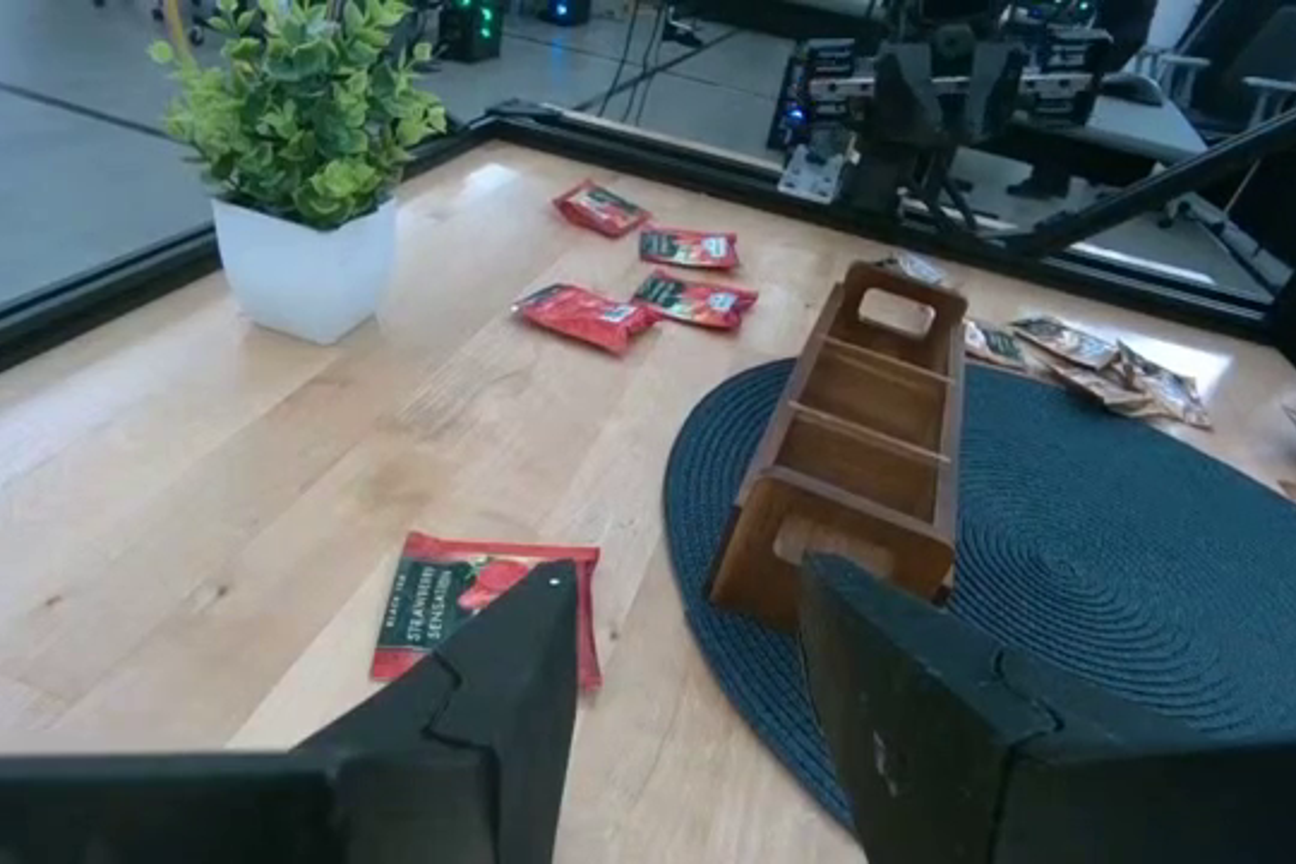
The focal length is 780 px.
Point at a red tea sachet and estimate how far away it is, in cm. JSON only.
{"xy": [704, 303], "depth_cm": 51.7}
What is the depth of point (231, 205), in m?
0.366
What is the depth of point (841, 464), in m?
0.316
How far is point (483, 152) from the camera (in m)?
0.719
